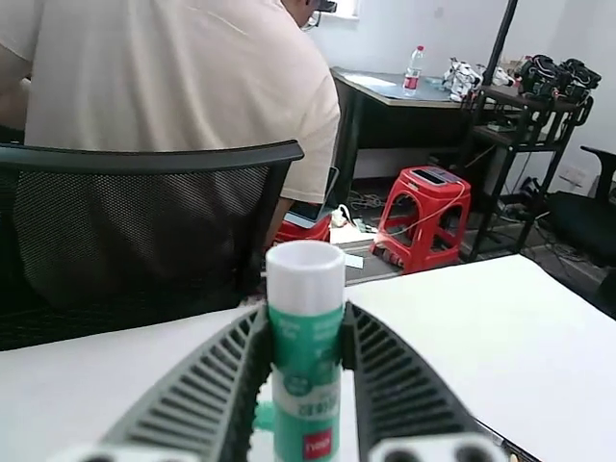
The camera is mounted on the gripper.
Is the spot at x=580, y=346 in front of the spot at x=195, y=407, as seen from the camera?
no

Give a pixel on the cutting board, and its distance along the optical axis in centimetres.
No cutting board in view, so I can't say.

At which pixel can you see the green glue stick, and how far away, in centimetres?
x=305, y=361, 11.7 centimeters

